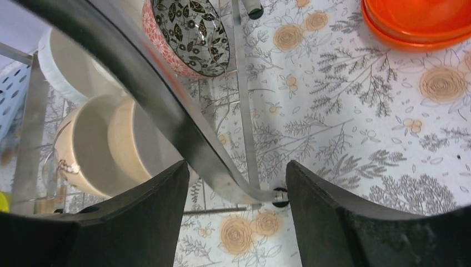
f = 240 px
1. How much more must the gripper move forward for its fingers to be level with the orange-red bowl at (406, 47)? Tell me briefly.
Estimated 124mm.
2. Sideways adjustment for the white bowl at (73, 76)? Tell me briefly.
Looks like 187mm left.
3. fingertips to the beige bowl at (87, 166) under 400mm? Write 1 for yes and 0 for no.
1
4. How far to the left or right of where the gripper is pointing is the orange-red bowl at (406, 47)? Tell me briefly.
Should be 157mm right.
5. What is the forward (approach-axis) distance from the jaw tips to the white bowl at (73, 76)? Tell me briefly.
Around 144mm to go.
